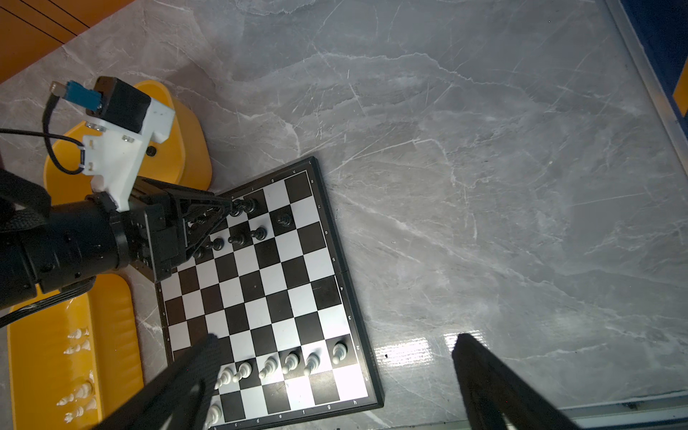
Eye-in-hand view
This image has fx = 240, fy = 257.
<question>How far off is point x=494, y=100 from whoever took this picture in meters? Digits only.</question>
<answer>0.282</answer>
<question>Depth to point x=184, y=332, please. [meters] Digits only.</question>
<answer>0.335</answer>
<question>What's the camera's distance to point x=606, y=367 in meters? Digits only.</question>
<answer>0.236</answer>
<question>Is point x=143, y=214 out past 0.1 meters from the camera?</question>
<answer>yes</answer>
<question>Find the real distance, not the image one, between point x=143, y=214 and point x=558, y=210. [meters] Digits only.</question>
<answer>0.391</answer>
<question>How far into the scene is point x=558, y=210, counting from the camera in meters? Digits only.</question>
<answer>0.257</answer>
